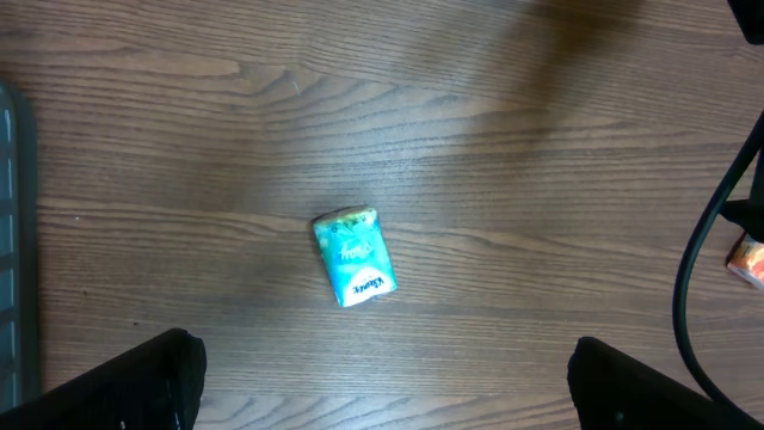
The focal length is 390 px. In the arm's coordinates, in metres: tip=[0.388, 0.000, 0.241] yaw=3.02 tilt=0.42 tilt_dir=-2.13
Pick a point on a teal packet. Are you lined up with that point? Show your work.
Teal packet: pixel (349, 233)
Spot straight below the gripper: (331, 238)
Gap right in the image ≈ 0.014 m
Gap up in the image ≈ 0.004 m
Image right, in the arm's axes = (cos(yaw), sin(yaw)) = (cos(3.02), sin(3.02)) = (-0.993, 0.121)
Image up, in the arm's axes = (-sin(yaw), cos(yaw)) = (-0.121, -0.993)
Move = gap right × image right + gap up × image up = 0.014 × (-0.993, 0.121) + 0.004 × (-0.121, -0.993) = (-0.014, -0.002) m
Goal = tip + move = (0.388, 0.000) + (-0.014, -0.002) = (0.374, -0.002) m
Distance to move = √((-0.014)² + (-0.002)²) = 0.014 m
Lined up (within 0.02 m)? 0.014 < 0.02, so yes
